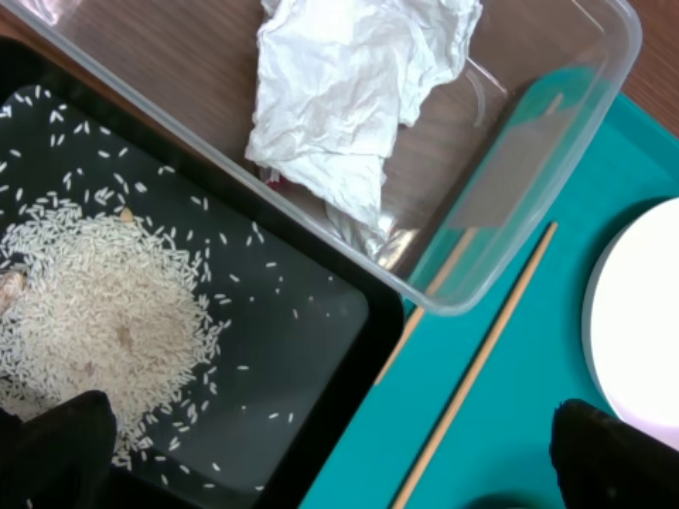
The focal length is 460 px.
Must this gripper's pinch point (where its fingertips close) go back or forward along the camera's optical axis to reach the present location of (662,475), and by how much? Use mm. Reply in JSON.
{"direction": "back", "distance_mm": 30}

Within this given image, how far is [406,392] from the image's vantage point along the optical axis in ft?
0.997

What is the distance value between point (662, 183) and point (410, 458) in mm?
281

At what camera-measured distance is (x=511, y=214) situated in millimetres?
226

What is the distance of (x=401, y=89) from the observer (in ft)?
0.786

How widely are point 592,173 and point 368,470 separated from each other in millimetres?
262

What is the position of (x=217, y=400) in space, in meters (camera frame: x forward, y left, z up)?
(0.278, 0.075, -0.089)

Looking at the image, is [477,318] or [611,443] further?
[477,318]

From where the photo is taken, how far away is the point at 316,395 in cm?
29.1

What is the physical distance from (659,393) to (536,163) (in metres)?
0.227

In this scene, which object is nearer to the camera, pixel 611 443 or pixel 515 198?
pixel 611 443

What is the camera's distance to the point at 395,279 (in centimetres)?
20.8

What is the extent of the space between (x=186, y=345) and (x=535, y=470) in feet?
0.841

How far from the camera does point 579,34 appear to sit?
249mm

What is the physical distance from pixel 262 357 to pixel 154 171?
0.423ft

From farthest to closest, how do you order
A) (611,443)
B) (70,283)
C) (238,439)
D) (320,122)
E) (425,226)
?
1. (425,226)
2. (238,439)
3. (70,283)
4. (320,122)
5. (611,443)

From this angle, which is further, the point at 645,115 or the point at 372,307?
the point at 645,115

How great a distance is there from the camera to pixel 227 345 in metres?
0.279

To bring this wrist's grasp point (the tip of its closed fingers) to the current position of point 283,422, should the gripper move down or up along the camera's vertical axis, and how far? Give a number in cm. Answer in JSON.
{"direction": "down", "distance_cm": 7.1}

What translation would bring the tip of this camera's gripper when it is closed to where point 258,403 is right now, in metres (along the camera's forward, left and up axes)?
(0.189, 0.049, -0.059)

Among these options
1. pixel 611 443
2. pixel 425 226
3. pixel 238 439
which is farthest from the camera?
pixel 425 226

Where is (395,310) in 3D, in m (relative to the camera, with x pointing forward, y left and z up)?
(0.286, -0.035, -0.035)

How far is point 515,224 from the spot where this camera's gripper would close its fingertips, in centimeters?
15.9

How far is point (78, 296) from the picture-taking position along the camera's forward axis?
10.24 inches

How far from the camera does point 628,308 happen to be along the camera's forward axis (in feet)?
1.088

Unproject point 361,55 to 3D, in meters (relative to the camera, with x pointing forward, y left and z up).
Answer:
(0.250, -0.012, 0.109)

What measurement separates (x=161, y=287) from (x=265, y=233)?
69 millimetres
